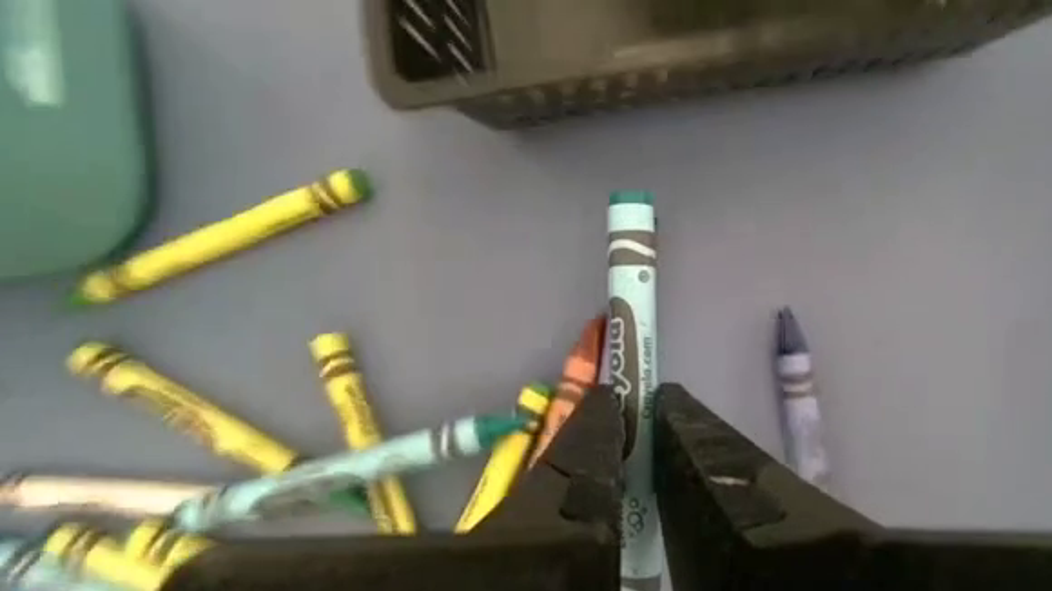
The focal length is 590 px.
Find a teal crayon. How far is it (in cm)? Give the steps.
Position in the image: (287, 492)
Endpoints: (177, 525), (525, 419)
Size in pixels = √((525 - 177)² + (525 - 419)²) = 364 px
Real size ≈ 9.2 cm
Distance = focal length × real size / size in pixels = 590 × 9.2 / 364 = 14.9 cm
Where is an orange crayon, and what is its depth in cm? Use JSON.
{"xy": [583, 363], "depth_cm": 15.2}
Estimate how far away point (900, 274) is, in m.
0.156
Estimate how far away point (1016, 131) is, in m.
0.157
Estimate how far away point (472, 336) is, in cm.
16.0
